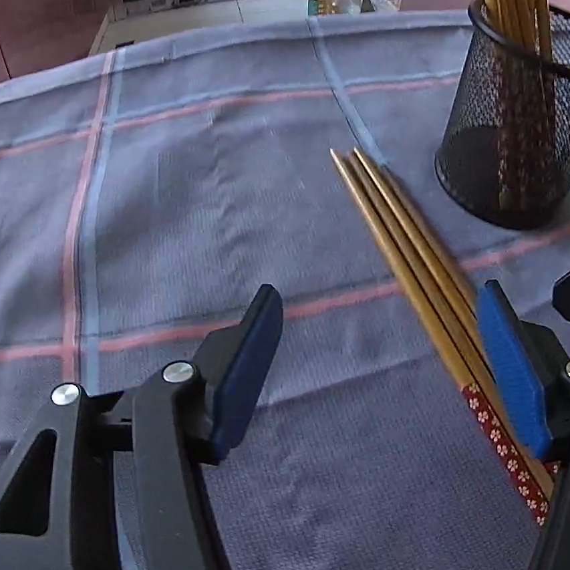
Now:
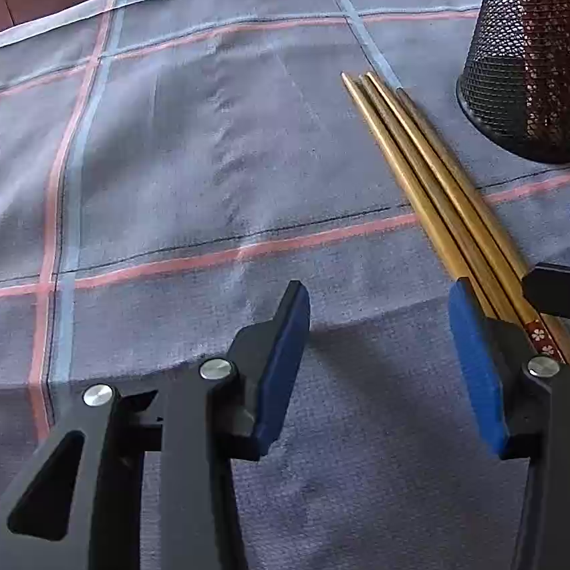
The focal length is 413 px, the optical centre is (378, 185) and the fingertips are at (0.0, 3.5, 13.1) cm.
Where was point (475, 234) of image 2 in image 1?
[451, 301]
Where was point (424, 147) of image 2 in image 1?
[405, 220]
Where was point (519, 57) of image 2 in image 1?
[492, 133]
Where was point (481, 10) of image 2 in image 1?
[459, 87]
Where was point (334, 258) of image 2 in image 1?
[329, 324]
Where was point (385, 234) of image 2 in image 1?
[372, 302]
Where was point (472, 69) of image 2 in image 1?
[449, 143]
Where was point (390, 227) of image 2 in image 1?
[377, 296]
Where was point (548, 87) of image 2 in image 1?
[518, 162]
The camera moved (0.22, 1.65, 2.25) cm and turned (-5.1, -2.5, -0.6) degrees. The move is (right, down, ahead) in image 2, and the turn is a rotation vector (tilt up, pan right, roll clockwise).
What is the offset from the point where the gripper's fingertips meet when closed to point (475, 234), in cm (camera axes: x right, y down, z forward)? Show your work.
Match in image 1: (451, 301)
Lens distortion: too large to triangulate
Depth ~ 15.3 cm
Right of the camera = (x - centre x) * depth / focal length = (475 - 378) * 15.3 / 413 = 3.6 cm
Down from the camera = (y - centre y) * depth / focal length = (234 - 185) * 15.3 / 413 = 1.8 cm
From the fingertips = (right, down, depth) - fingertips = (3.6, 1.8, 15.3) - (0.0, 3.5, 13.1) = (3.6, -1.7, 2.2) cm
Is that point where the fingertips would close? no
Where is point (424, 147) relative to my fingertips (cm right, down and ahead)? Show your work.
Match in image 1: (405, 220)
Lens distortion: small
Corrected for the turn = (405, 220) rotated by (5.1, 2.5, 0.6) degrees = (423, 184)
Shift in y = 184 - 147 = 37 px
Pixels from centre = 184 - 185 = -1 px
Depth = (focal length * move down - pixels from centre * move ahead) / shift = (413 * 1.65 - (-1) * 2.25) / 37 = (681.45 - (-2.25)) / 37 = 683.7 / 37 = 18.5 cm
Right of the camera = (x - centre x) * depth / focal length = (424 - 378) * 18.5 / 413 = 2.1 cm
Down from the camera = (y - centre y) * depth / focal length = (147 - 185) * 18.5 / 413 = -1.7 cm
From the fingertips = (right, down, depth) - fingertips = (2.1, -1.7, 18.5) - (0.0, 3.5, 13.1) = (2.1, -5.2, 5.4) cm
Is that point where the fingertips would close? no
